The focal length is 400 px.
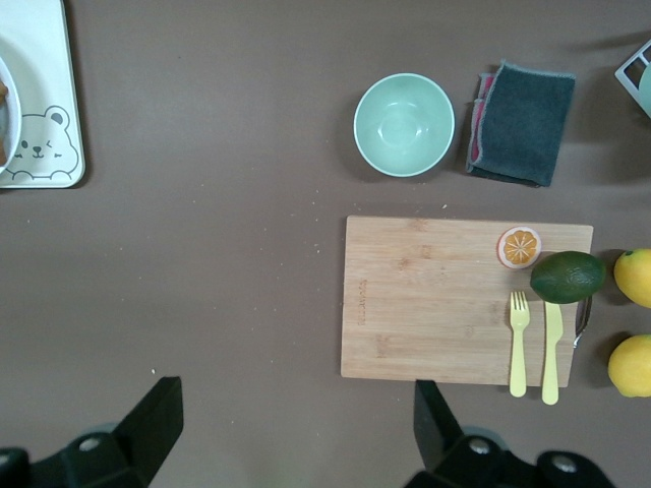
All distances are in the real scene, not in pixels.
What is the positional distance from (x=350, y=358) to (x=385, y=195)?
0.786 ft

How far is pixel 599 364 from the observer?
56.8cm

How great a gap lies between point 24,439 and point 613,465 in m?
0.936

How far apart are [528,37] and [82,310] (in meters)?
0.733

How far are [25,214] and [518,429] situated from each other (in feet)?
2.638

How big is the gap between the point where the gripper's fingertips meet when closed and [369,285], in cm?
39.1

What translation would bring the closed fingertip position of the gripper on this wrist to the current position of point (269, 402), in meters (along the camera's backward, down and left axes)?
(-0.445, 0.183, 0.081)

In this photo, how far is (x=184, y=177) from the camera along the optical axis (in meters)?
0.550

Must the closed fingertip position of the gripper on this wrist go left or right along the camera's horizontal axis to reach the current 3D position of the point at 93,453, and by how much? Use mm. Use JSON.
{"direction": "left", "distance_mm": 50}

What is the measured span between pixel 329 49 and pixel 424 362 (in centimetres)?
45.0

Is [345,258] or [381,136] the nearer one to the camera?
[381,136]

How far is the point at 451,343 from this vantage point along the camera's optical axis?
55.9 centimetres

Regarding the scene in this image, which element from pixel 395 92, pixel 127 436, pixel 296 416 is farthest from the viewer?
pixel 296 416

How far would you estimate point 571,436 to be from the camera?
1.940 feet

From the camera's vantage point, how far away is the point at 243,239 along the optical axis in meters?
0.562

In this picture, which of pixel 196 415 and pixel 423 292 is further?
pixel 196 415

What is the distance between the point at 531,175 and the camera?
19.62 inches

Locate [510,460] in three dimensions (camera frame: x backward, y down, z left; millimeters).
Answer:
(-103, 57, -48)

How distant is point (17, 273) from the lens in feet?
1.938

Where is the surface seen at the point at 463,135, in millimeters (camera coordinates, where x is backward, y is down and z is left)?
(-520, -146, -179)

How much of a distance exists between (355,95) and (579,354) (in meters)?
0.487

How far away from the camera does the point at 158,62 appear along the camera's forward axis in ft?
1.719

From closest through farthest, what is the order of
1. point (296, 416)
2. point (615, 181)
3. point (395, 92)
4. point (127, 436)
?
point (127, 436)
point (395, 92)
point (615, 181)
point (296, 416)

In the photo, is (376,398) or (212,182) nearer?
(212,182)

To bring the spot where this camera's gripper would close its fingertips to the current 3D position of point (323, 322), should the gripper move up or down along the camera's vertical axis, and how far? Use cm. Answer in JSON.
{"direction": "down", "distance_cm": 5.4}

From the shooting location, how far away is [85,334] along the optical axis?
1.979 ft

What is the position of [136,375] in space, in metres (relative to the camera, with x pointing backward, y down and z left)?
(-0.612, 0.204, 0.299)
